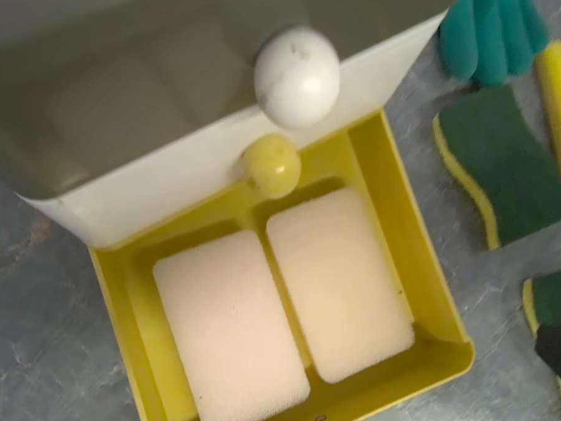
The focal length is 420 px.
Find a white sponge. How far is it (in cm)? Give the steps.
Location: (219, 293)
Endpoints: (179, 352), (286, 316)
Span in pixels = √((286 - 179)² + (352 - 316)²) = 113 px
Physical span ≈ 7.1 cm
Distance from the camera = focal length · physical span / span in pixels = 420 · 7.1 / 113 = 26.4 cm
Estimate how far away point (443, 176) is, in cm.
34.0
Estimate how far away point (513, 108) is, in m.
0.332
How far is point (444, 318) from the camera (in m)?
0.272
